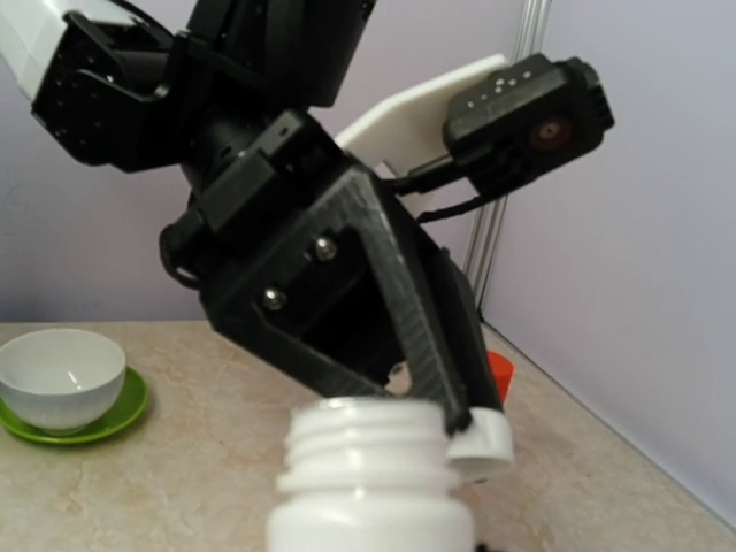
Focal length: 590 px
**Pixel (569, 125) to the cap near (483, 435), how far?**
about 10.6 centimeters

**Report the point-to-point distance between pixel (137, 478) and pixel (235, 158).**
about 35.7 centimeters

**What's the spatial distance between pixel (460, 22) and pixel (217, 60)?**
about 66.8 centimeters

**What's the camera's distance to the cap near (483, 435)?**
about 13.8 centimeters

